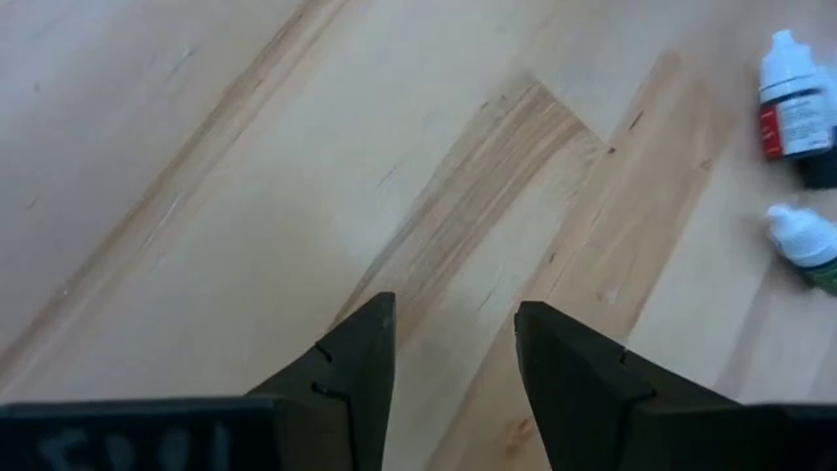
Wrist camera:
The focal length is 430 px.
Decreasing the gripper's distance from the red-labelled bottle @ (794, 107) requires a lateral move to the right.
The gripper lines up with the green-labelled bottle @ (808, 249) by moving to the right.
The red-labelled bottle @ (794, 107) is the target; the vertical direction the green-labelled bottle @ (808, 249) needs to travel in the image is up.
